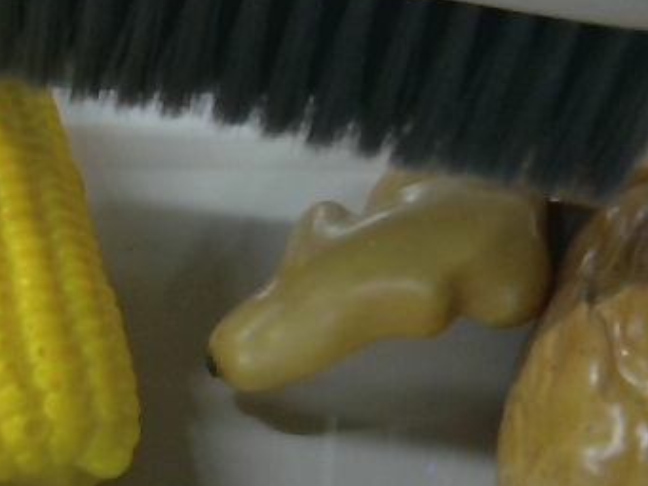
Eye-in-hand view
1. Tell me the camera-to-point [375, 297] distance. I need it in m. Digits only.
0.187
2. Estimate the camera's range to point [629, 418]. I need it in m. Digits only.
0.155
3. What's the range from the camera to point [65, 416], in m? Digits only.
0.151
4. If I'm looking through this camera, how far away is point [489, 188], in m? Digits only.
0.193
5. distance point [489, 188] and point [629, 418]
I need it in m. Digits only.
0.059
